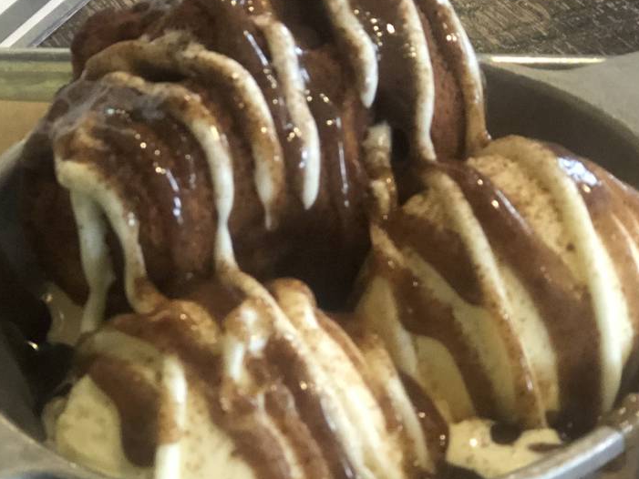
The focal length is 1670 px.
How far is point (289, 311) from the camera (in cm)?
29.2
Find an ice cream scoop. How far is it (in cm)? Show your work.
Location: (245, 405)
Endpoints: (72, 386), (442, 425)
Apparent span = sqrt((442 - 72)^2 + (425 - 386)^2) = 372 px
Real span ≈ 6.3 cm
Depth = focal length * real span / apparent span = 1670 * 6.3 / 372 = 28.3 cm
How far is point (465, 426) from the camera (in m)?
0.30
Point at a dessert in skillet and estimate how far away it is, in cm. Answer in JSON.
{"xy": [325, 247], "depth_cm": 31.3}
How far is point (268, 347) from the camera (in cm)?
28.5
